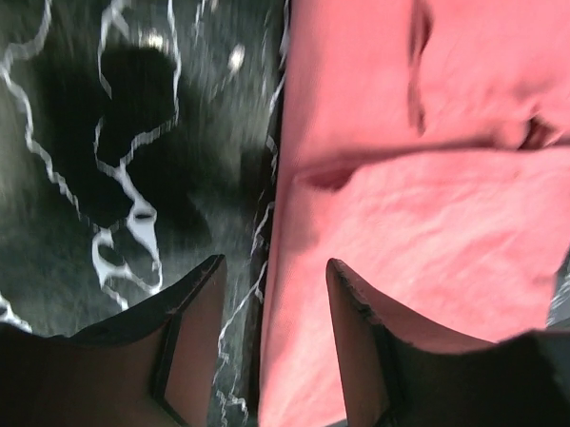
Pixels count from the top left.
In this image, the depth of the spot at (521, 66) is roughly 0.18 meters.
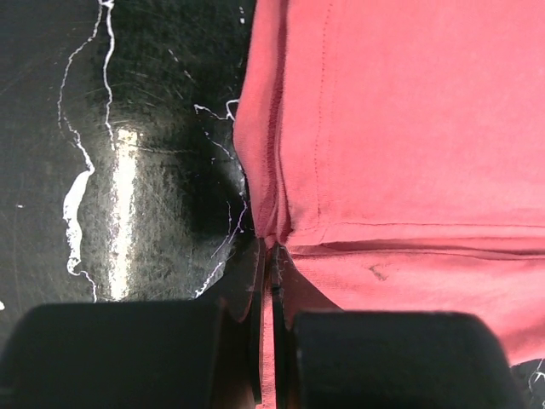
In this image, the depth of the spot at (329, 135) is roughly 0.15 meters.
